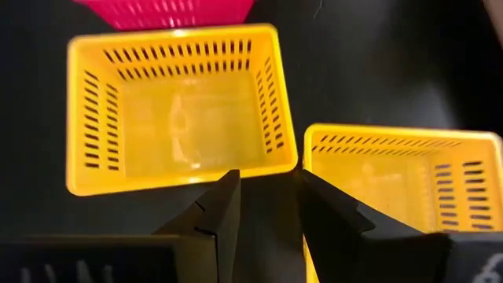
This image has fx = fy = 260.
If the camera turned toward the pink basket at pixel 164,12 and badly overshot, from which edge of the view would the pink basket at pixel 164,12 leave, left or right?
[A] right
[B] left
A
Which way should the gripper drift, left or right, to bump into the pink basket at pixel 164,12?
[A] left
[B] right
A
